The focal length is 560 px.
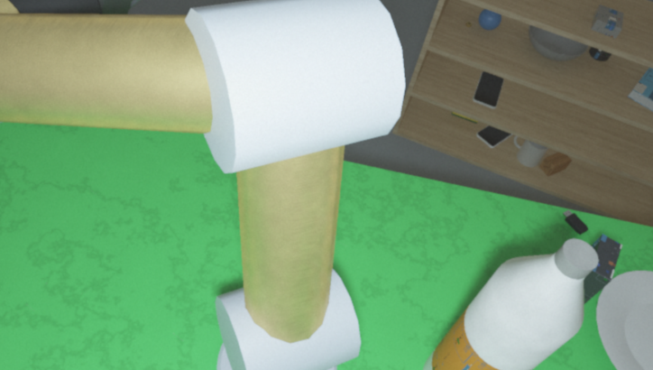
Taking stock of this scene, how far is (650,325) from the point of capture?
0.79 metres

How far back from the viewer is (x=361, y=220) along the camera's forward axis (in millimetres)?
830

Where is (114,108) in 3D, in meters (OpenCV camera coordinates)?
(-0.144, -0.052, 0.377)

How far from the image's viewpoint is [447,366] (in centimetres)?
61.9

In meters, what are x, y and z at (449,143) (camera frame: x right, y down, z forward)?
(0.414, -0.138, 1.868)

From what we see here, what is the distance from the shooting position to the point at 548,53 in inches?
62.25

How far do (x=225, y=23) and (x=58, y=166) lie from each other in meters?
0.59

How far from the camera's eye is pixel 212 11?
33.2 cm

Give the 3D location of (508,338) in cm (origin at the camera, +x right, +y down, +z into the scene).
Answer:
(16.7, 14.2, 51.0)

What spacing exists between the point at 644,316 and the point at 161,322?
670 millimetres

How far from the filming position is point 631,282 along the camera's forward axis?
0.82m

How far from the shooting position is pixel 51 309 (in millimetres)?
679

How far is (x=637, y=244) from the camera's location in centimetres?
88.3

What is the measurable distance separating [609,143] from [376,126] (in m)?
1.59

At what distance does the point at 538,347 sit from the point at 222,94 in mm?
368

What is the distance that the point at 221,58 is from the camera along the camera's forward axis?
311 mm

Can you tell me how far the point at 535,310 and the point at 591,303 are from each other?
38.1 centimetres

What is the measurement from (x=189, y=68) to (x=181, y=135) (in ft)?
1.79
